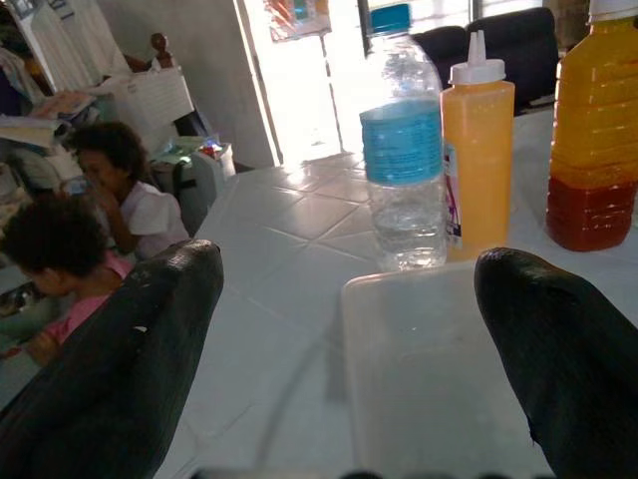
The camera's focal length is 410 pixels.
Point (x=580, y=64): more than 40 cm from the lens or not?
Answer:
no
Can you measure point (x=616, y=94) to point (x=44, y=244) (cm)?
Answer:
98.4
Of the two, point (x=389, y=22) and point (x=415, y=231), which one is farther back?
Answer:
point (x=415, y=231)
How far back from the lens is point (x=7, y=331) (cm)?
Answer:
90.6
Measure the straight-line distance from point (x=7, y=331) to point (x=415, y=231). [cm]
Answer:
99.8
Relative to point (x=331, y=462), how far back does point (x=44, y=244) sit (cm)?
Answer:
63.5
